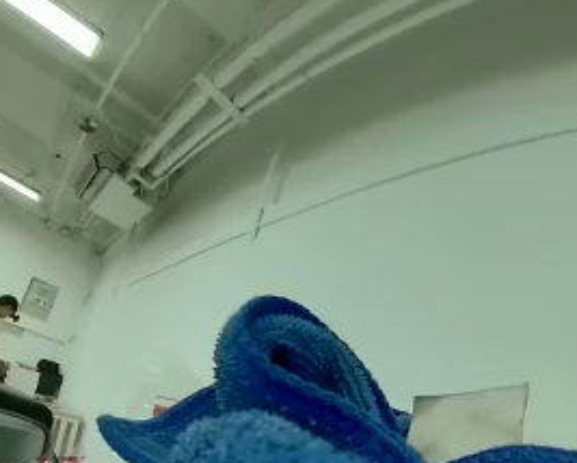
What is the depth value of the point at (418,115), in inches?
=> 56.9
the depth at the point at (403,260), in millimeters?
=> 1043
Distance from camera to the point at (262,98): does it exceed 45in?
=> Yes.
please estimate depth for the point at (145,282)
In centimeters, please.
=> 276.3
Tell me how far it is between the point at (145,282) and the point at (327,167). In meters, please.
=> 1.940
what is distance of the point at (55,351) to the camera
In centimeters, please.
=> 389.8
